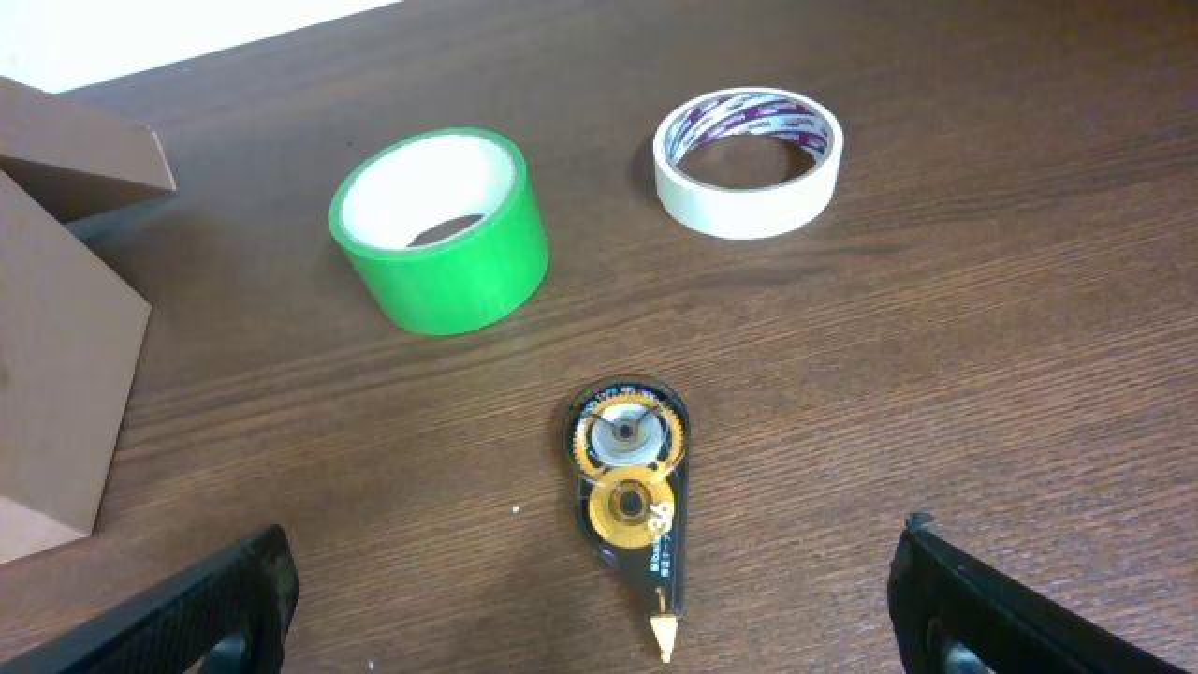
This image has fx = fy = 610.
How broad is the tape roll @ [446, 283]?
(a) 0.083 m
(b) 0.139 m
a
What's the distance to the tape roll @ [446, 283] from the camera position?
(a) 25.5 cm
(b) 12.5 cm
a
